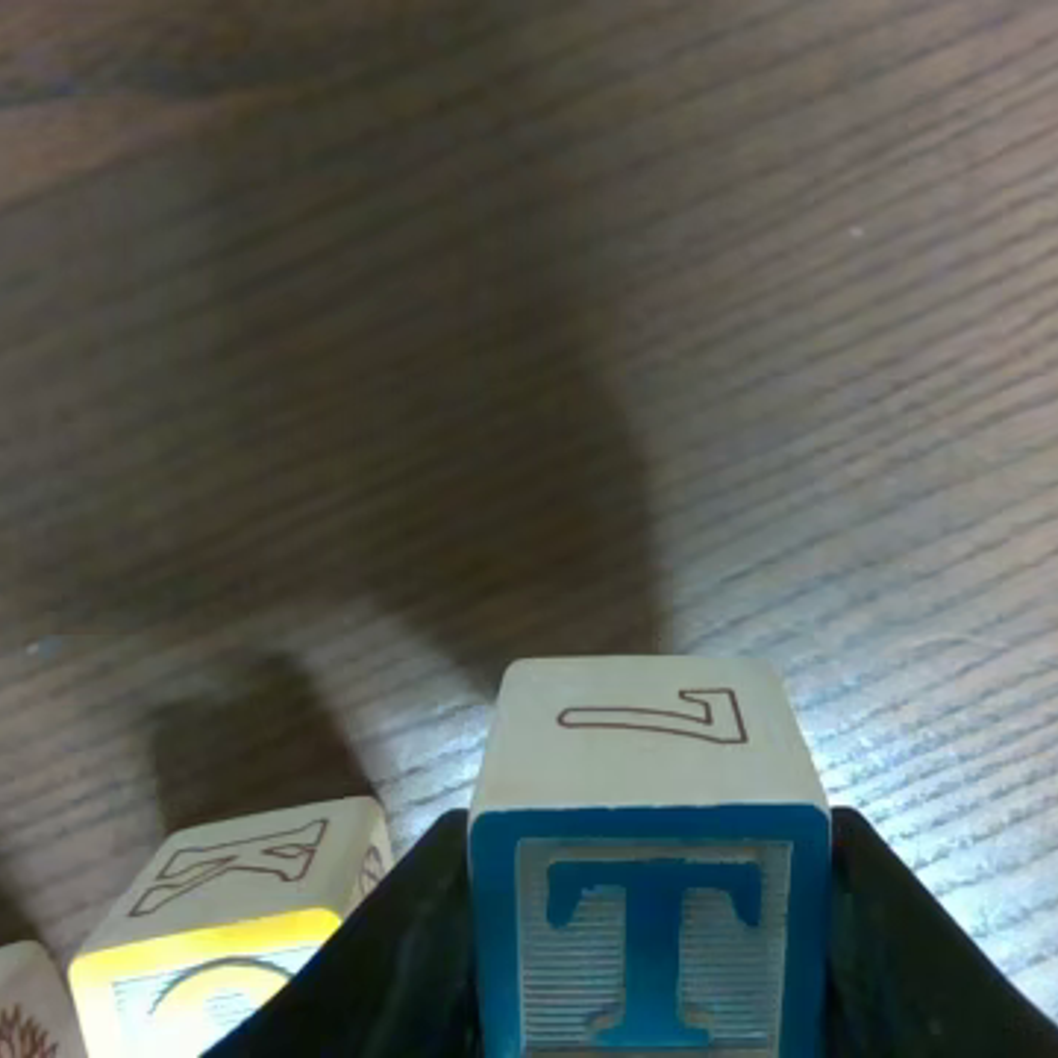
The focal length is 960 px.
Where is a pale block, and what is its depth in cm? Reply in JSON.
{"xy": [648, 812], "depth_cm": 7.7}
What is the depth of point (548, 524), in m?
0.131
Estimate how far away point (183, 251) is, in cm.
12.1
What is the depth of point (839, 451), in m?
0.134
